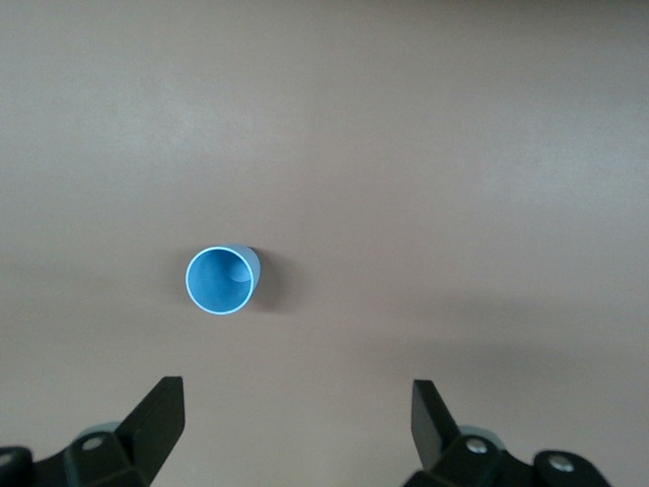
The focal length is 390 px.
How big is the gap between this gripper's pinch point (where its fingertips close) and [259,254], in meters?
0.393

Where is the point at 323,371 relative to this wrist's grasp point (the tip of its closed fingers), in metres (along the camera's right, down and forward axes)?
(0.006, 0.122, 0.399)

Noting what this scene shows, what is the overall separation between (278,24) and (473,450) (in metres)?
0.537

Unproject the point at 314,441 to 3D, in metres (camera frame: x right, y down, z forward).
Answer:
(-0.018, 0.290, 0.575)

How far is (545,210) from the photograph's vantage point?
528 millimetres

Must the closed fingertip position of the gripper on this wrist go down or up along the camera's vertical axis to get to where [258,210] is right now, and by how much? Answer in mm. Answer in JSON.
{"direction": "up", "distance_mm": 107}

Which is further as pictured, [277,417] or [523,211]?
[277,417]

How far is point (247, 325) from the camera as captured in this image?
55.7 cm

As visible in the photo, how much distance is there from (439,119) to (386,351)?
32.6 centimetres

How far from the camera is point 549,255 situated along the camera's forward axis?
535 millimetres

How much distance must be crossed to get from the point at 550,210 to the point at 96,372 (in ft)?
2.234

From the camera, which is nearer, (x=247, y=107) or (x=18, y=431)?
(x=247, y=107)

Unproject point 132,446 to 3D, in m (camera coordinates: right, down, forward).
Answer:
(-0.057, 0.059, 0.113)

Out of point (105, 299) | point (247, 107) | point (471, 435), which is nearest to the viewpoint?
point (471, 435)

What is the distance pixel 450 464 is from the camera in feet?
0.321

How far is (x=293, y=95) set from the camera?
51.6cm

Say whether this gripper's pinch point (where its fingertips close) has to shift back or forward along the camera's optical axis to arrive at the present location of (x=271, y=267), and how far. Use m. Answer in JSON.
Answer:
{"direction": "forward", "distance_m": 0.383}

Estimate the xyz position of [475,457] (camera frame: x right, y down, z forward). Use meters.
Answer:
(0.038, 0.054, 0.099)

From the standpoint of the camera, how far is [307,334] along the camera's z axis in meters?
0.557

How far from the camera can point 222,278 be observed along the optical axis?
53.0 cm

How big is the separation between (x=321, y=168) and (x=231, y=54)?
0.623 ft

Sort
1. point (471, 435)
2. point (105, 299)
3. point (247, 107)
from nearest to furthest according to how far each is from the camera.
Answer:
point (471, 435), point (247, 107), point (105, 299)

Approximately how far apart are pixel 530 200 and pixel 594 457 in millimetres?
389

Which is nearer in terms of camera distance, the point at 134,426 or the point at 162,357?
the point at 134,426

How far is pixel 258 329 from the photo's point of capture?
0.557 meters

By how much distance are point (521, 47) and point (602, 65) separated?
0.108m

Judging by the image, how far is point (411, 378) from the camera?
56.0cm
